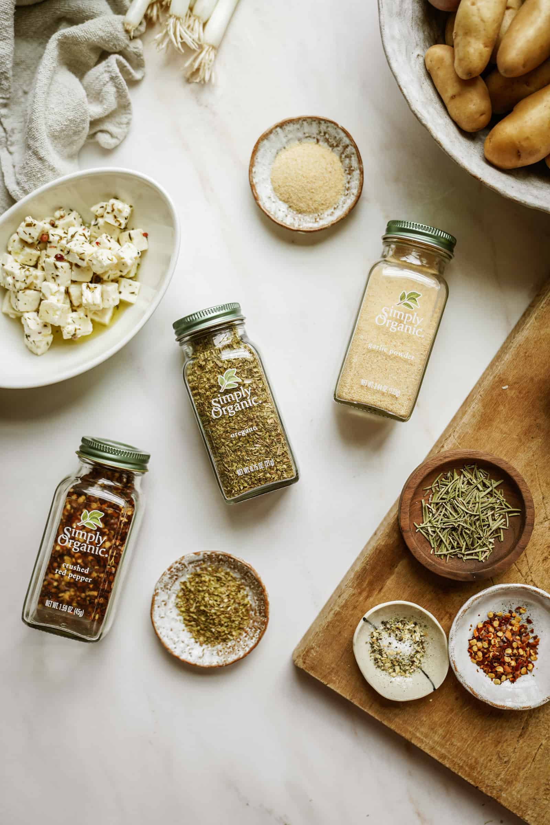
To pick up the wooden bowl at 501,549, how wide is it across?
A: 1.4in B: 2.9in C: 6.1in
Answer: B
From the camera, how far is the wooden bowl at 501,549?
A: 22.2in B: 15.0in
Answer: B
